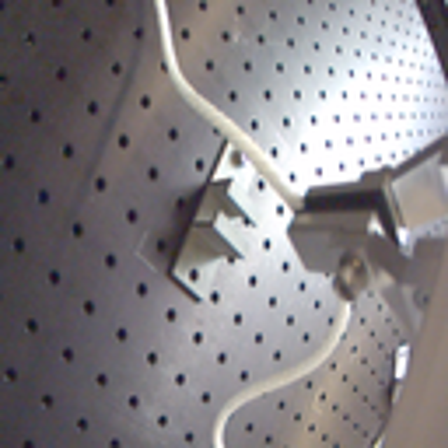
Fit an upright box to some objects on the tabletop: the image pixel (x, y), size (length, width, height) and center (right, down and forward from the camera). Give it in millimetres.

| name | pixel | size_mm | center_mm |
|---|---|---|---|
| metal bracket | [225, 208] | [79, 41, 29] | [3, 1, 242] |

